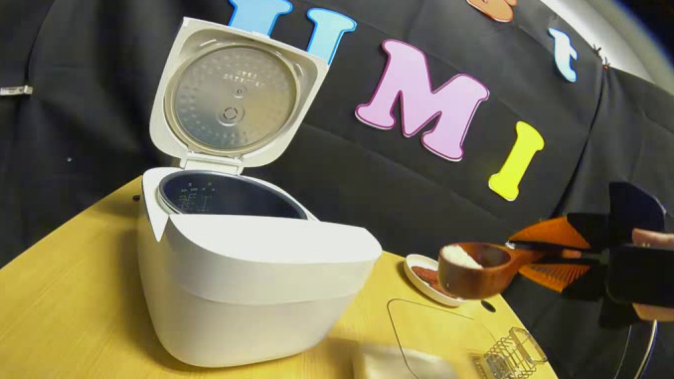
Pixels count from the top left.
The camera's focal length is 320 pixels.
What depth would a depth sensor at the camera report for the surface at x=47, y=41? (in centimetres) about 49.7cm
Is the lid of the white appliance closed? No, it's open.
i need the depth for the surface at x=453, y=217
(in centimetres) about 95.6cm
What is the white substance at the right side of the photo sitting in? The white substance is in a brown wooden scoop.
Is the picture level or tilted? It's tilted.
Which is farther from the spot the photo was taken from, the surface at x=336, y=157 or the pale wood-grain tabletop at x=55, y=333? the surface at x=336, y=157
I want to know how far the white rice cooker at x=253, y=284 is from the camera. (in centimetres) about 22.9cm
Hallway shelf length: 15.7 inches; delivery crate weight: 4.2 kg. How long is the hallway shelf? The hallway shelf is 15.7 inches long.
